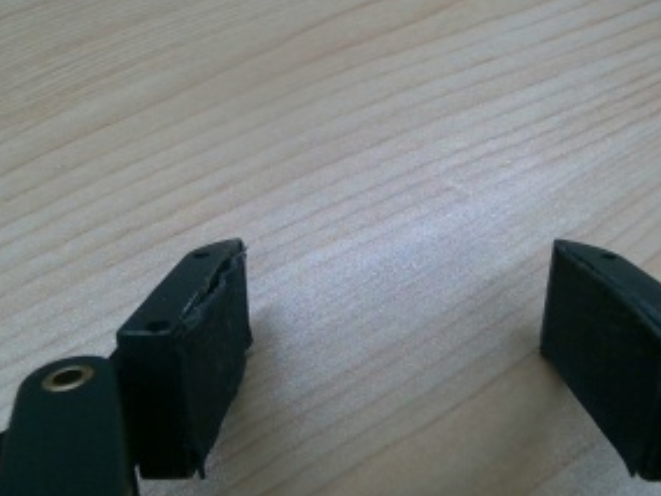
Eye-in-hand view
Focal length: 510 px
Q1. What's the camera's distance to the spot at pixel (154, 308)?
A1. 69 millimeters

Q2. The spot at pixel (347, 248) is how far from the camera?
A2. 117 millimeters

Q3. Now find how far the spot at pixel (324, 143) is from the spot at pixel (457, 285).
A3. 51 millimeters

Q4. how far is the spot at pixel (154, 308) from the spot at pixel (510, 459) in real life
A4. 70 millimeters

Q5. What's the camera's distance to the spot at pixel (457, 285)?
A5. 111 millimeters

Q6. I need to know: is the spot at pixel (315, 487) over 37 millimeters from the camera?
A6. yep

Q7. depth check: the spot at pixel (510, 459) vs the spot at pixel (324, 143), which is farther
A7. the spot at pixel (324, 143)

